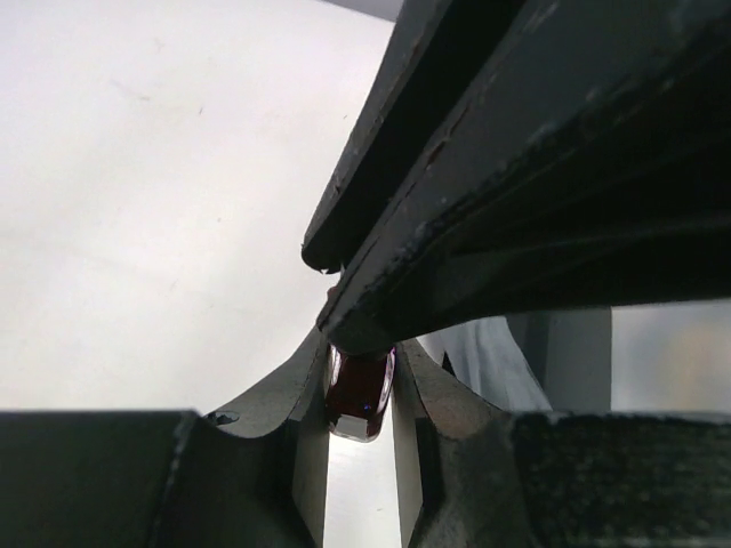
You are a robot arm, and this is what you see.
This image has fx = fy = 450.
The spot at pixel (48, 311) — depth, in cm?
39.8 cm, roughly.

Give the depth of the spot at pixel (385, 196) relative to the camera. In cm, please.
Estimated at 8.0 cm.

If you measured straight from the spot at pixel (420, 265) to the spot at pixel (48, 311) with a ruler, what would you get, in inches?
~17.5 in

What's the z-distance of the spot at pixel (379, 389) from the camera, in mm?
Roughly 117 mm.

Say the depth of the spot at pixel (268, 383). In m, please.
It's about 0.096 m away.

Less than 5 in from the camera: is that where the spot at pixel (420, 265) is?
Yes.

